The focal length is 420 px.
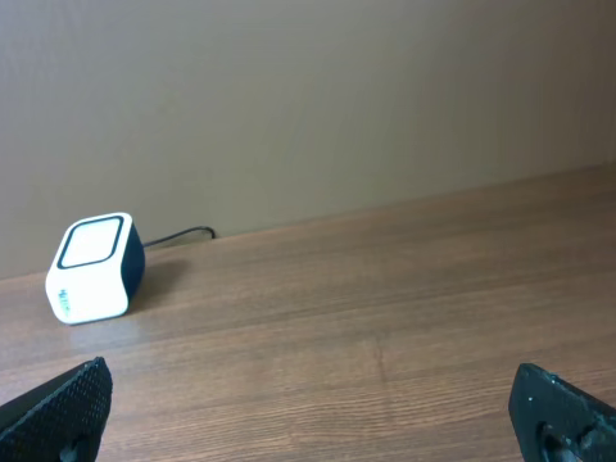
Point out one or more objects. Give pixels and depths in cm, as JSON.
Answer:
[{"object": "plain brown wall", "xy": [290, 103], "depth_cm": 57.1}]

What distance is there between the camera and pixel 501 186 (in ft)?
2.067

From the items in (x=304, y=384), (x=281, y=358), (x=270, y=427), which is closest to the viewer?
(x=270, y=427)

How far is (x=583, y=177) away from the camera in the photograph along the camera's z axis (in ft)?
1.994

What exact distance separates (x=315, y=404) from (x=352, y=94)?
41.1 centimetres

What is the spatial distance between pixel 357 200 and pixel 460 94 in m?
0.209

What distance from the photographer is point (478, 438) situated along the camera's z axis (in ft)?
0.899

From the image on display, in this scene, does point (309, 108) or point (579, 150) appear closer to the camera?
point (309, 108)

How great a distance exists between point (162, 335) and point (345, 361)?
20.5 centimetres

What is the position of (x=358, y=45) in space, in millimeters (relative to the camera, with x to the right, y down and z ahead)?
(67, -244, 546)

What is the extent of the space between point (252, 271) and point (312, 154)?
0.634 feet

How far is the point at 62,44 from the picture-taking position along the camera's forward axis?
0.519 metres

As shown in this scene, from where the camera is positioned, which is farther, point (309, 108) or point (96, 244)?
point (309, 108)

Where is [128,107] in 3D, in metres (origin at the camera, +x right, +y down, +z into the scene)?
(-0.240, -0.166, 0.557)

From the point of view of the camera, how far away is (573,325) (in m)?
0.351

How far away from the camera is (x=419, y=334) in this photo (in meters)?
0.375

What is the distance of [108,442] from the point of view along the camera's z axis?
1.071 ft

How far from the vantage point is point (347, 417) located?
0.308 meters
